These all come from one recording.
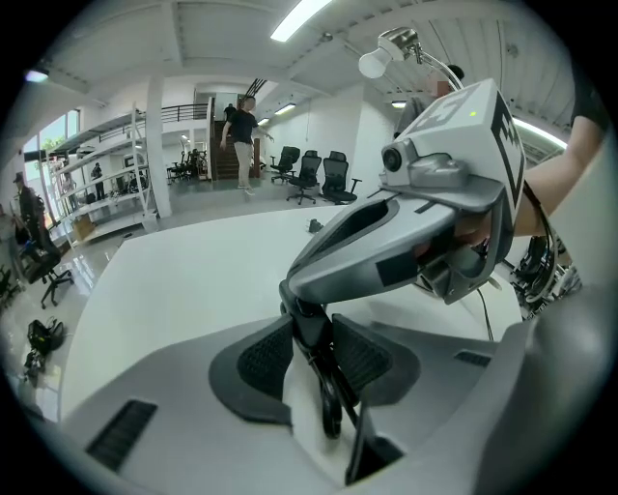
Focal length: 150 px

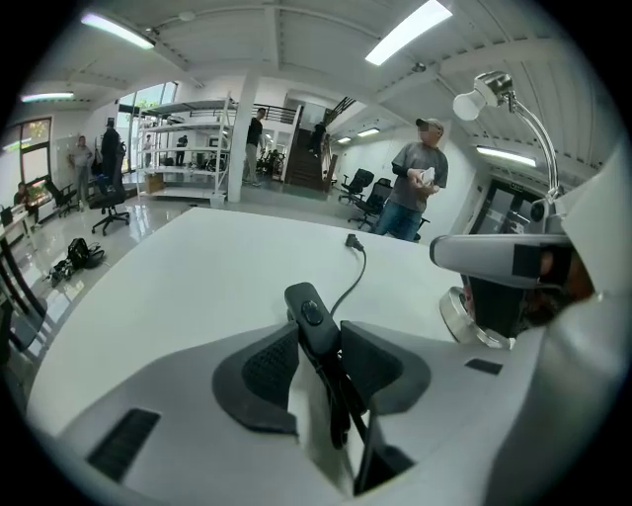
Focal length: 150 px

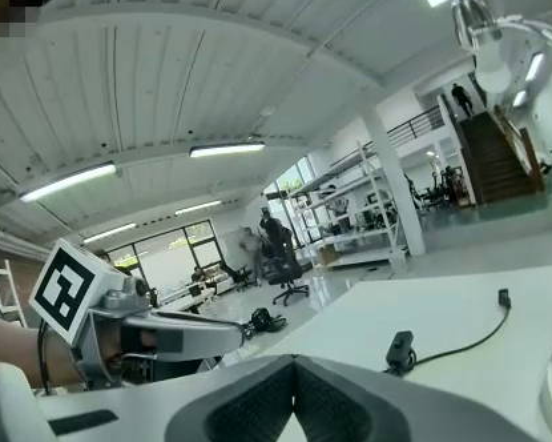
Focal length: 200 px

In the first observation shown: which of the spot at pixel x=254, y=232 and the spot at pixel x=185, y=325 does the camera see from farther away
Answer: The spot at pixel x=254, y=232.
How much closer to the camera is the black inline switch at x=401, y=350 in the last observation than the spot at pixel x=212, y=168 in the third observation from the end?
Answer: 332cm.
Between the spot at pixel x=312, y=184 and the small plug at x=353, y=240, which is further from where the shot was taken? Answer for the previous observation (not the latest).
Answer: The spot at pixel x=312, y=184.
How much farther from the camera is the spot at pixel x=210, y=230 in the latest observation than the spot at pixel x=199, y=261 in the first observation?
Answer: 505cm.
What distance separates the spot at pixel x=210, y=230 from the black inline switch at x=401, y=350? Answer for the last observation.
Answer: About 539cm.
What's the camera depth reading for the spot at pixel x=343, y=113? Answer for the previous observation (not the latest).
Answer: About 351cm.
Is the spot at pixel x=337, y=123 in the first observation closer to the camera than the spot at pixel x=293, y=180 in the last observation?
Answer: Yes.
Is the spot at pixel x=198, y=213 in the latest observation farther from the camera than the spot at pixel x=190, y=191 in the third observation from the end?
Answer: Yes.
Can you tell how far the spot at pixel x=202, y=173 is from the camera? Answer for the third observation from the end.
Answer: About 388cm.
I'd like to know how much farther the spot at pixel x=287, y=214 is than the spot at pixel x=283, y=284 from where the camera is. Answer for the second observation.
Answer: About 261cm.
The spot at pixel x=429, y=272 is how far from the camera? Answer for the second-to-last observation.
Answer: About 31cm.
